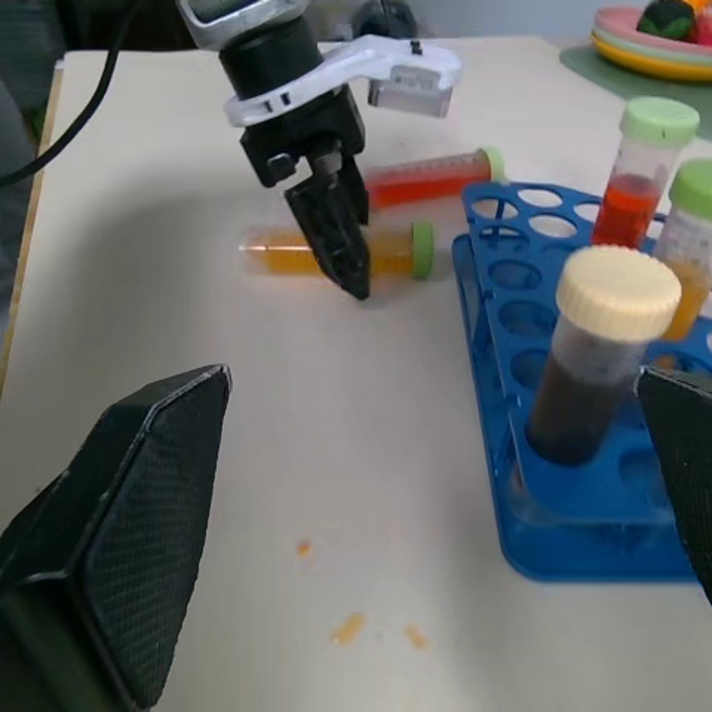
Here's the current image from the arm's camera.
The cream cap at <617, 292> is roughly 3.2 cm across.
Taking depth into account, the cream cap at <617, 292> and the blue rack at <601, 503> are 7.3 cm apart.
Along the camera's viewing axis, the blue rack is 19.2 cm out.
